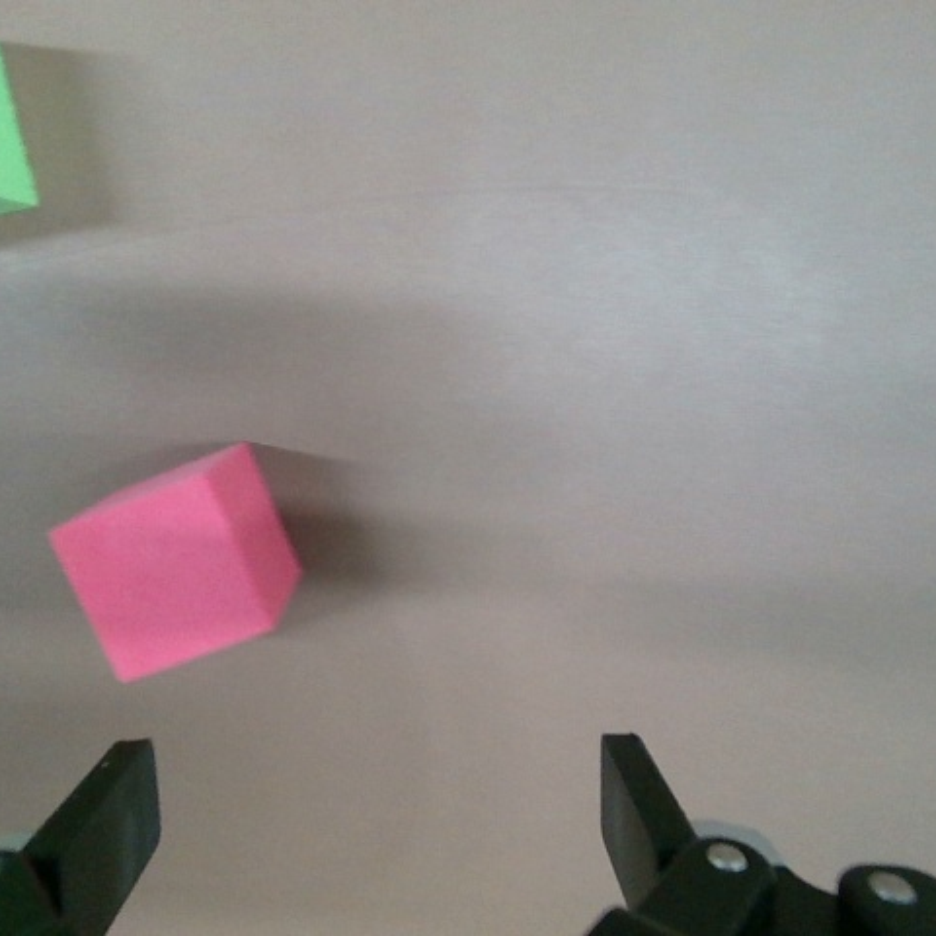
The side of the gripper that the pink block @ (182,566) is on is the left.
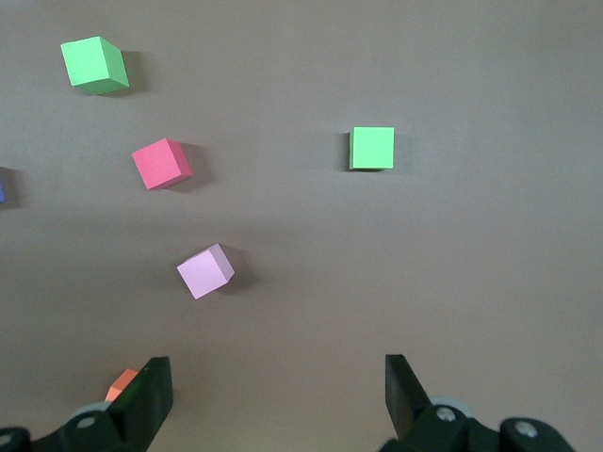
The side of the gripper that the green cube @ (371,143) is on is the right.
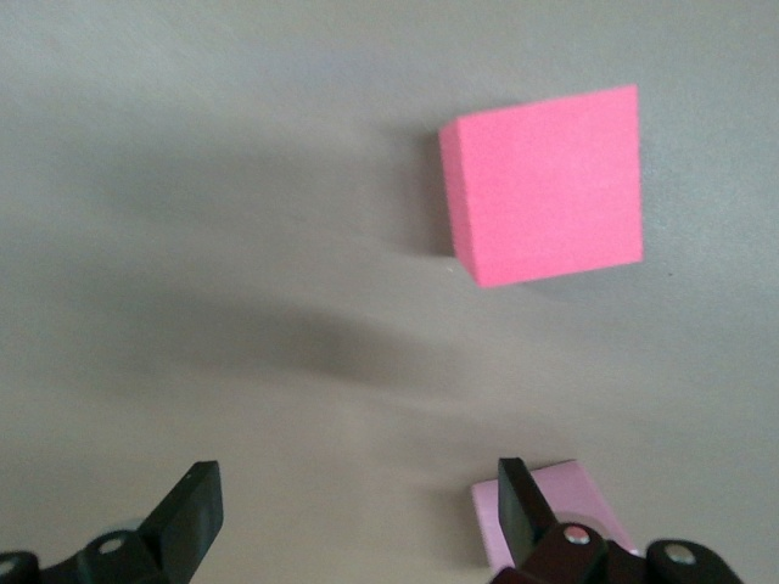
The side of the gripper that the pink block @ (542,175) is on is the right.
